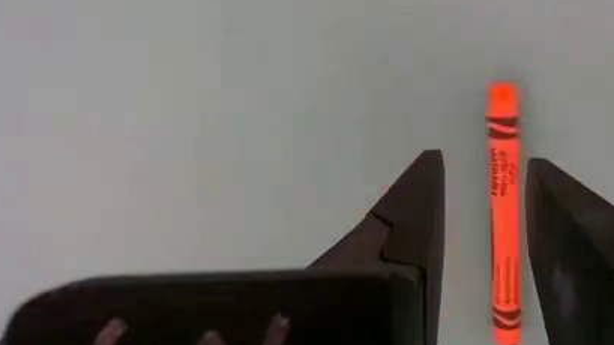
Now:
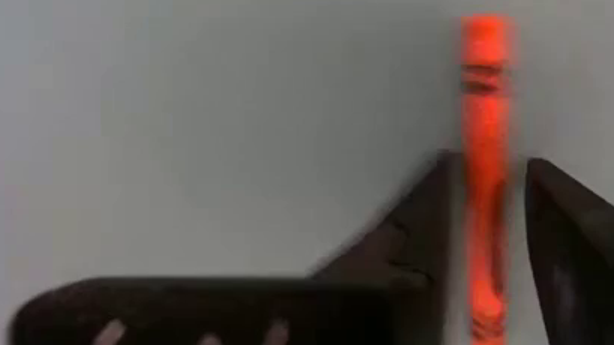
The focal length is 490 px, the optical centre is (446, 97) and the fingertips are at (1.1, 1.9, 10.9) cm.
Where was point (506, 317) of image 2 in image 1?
[521, 314]
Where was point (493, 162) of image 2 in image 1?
[512, 194]
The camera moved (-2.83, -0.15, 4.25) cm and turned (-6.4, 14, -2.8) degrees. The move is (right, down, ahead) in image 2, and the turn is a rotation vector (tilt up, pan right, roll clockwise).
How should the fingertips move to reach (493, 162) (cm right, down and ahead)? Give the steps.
In image 1: (512, 194)
Lens distortion: small
With the camera's turn undone = (512, 194) rotated by (6.4, -14, 2.8) degrees = (388, 138)
Disparity in x = 388 - 493 = -105 px
Pixels from centre = 388 - 446 = -58 px
Depth = (focal length * move right - pixels from centre * move ahead) / disparity = (490 * (-2.83) - (-58) * 4.25) / (-105) = (-1386.7 - (-246.5)) / (-105) = -1140.2 / (-105) = 10.9 cm
Right of the camera = (x - centre x) * depth / focal length = (493 - 446) * 10.9 / 490 = 1.0 cm
Down from the camera = (y - centre y) * depth / focal length = (162 - 97) * 10.9 / 490 = 1.4 cm
Offset = (right, down, depth) - fingertips = (1.0, 1.4, 10.9) - (1.1, 1.9, 10.9) = (-0.1, -0.5, 0.0) cm
Is that point where the fingertips would close? yes
